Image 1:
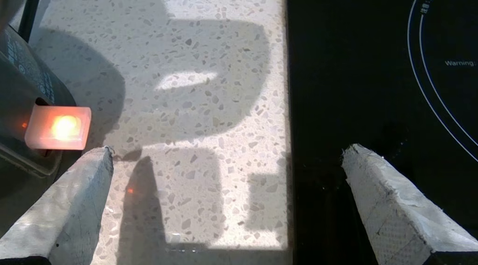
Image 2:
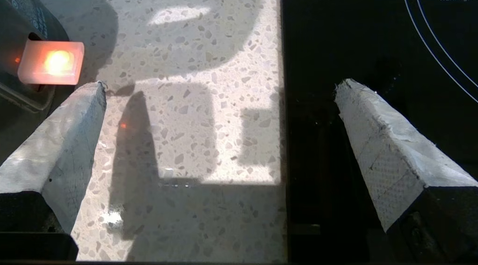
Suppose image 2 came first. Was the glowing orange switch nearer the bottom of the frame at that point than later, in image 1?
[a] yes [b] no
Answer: b
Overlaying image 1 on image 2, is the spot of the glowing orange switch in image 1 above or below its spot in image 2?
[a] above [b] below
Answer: b
